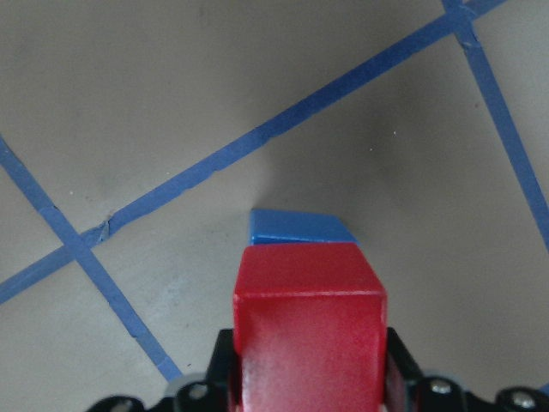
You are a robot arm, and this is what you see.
| the surface at x=227, y=357-to-surface at x=67, y=205 depth gap | 0.080 m |
| real distance the surface at x=227, y=357 to the surface at x=399, y=265 | 0.136 m |
| the surface at x=380, y=364 to the surface at x=109, y=124 straight line | 0.170 m |
| the surface at x=509, y=340 depth estimate | 0.252 m |
| distance camera to the surface at x=399, y=265 | 0.235 m |
| the surface at x=177, y=287 z-depth | 0.229 m |
| more remote of the surface at x=109, y=124 and the surface at x=380, y=364 | The surface at x=109, y=124 |
